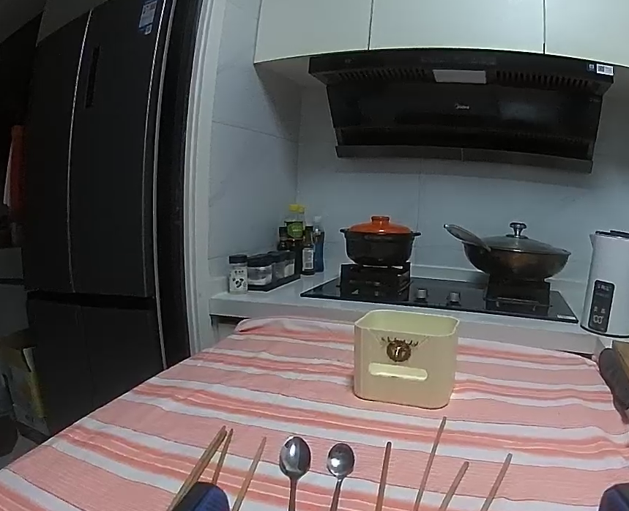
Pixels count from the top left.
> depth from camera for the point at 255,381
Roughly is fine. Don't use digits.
eighty centimetres
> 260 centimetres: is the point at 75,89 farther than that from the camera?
no
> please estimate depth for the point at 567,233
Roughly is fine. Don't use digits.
one hundred forty centimetres
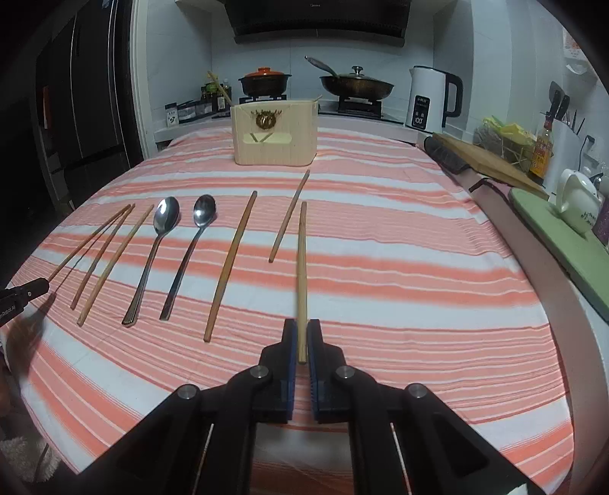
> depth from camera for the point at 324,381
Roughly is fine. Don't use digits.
seven centimetres
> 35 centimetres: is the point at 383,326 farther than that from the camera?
no
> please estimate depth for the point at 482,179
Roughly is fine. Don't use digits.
twenty-eight centimetres
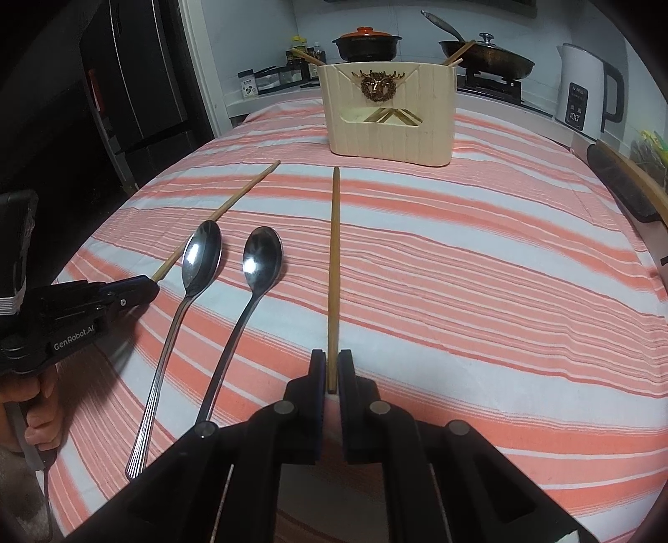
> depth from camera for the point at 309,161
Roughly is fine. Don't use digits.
thirty centimetres
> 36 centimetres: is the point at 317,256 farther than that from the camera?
no
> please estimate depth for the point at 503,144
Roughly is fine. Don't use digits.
thirty-one centimetres
